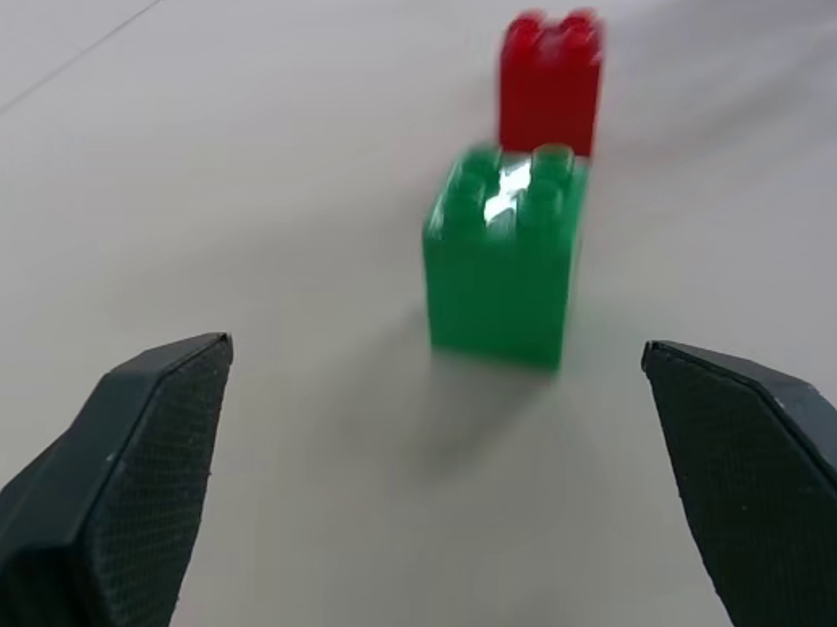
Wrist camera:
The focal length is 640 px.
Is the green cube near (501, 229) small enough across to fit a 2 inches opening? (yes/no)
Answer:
yes
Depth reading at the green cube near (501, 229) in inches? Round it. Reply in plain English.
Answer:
The green cube near (501, 229) lies at roughly 5 inches from the camera.
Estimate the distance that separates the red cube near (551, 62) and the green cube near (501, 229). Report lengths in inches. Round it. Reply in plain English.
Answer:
A straight line from the red cube near (551, 62) to the green cube near (501, 229) would be 4 inches long.
